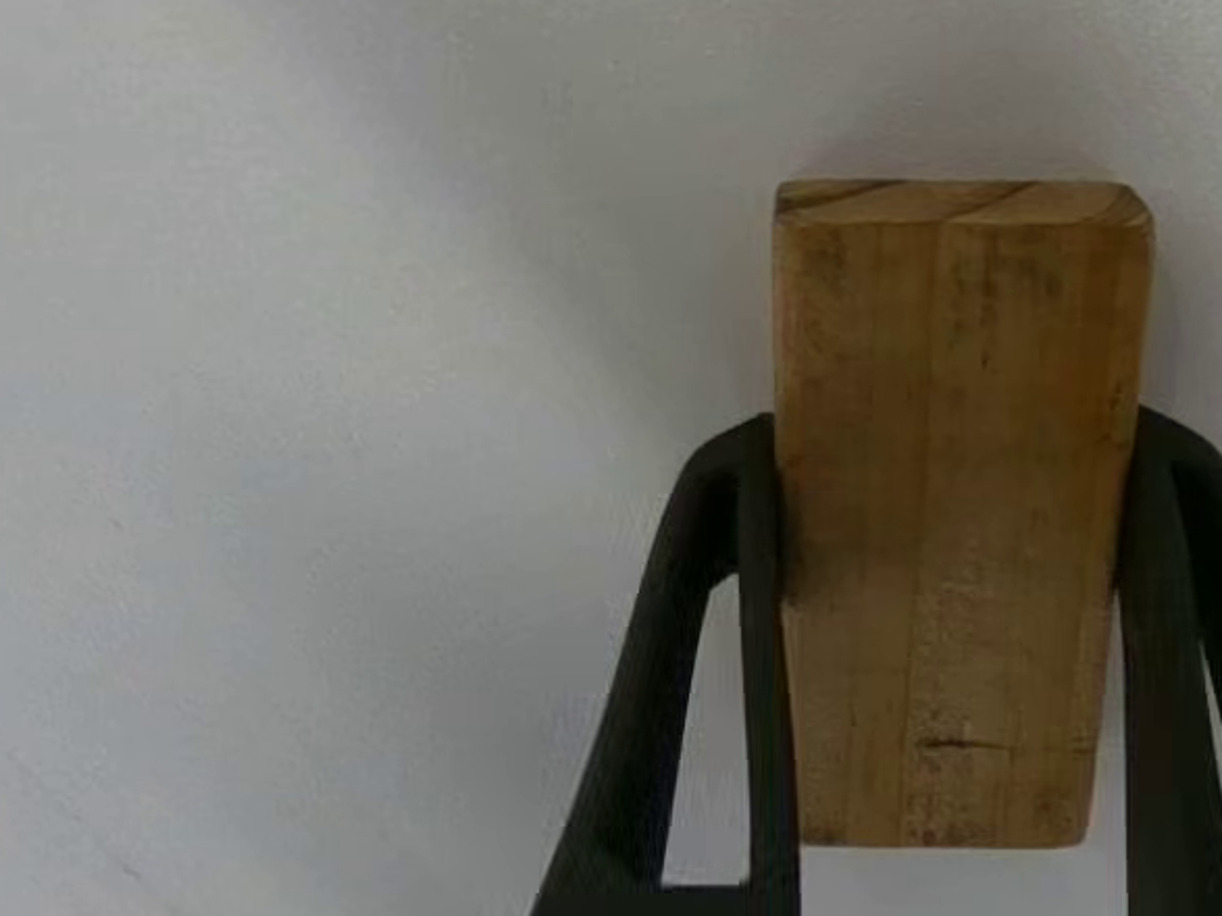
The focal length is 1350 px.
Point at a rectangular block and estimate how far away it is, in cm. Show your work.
Location: (958, 513)
Endpoints: (783, 514), (1121, 514)
Size in the image = 1121 - 783 = 338 px
True size ≈ 3.4 cm
Depth = focal length × true size / size in the image = 1350 × 3.4 / 338 = 13.6 cm
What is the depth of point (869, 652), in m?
0.142
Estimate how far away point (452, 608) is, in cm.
13.1
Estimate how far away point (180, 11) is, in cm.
10.9
